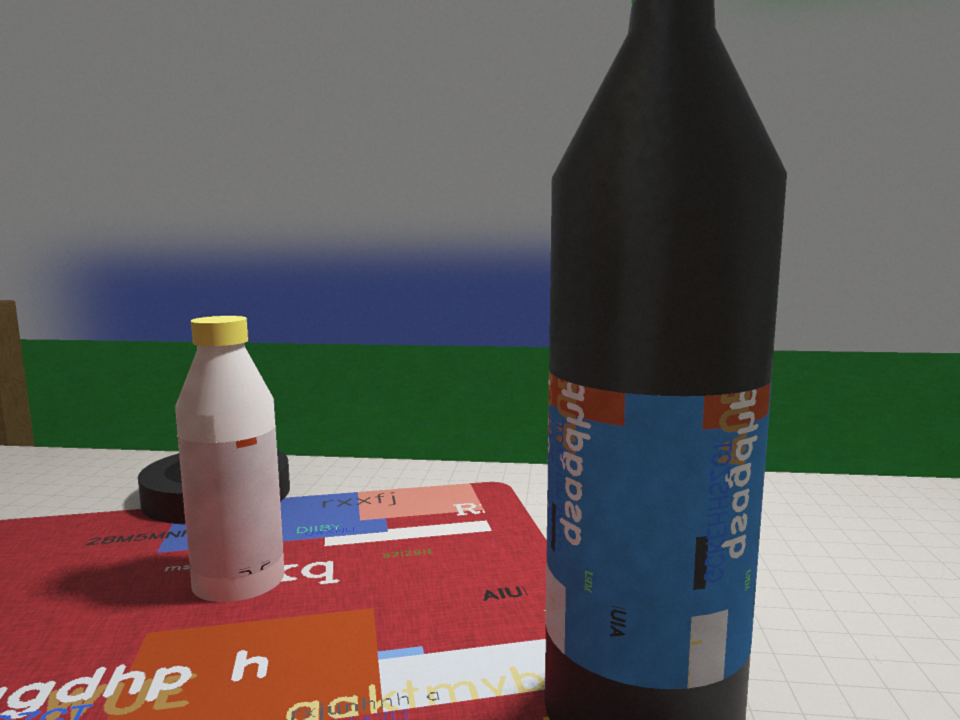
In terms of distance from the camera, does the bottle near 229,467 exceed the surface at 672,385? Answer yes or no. Yes
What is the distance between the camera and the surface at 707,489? That's 0.253 meters.
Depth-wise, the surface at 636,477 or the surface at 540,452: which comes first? Should be the surface at 636,477.
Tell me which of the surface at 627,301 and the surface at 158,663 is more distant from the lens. The surface at 158,663 is farther.
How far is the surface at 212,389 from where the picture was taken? It's roughly 0.388 meters from the lens.
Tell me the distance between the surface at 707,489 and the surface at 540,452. About 2.354 meters apart.
